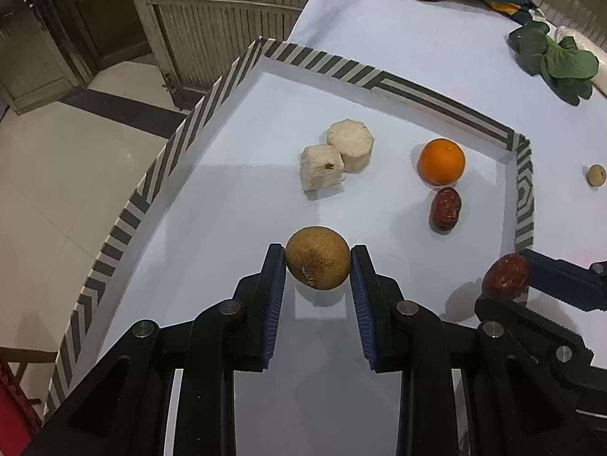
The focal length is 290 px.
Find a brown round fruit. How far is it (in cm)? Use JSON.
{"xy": [318, 257], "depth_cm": 10.7}
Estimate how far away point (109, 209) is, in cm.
95.1
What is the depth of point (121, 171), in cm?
103.2
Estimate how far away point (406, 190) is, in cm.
18.6
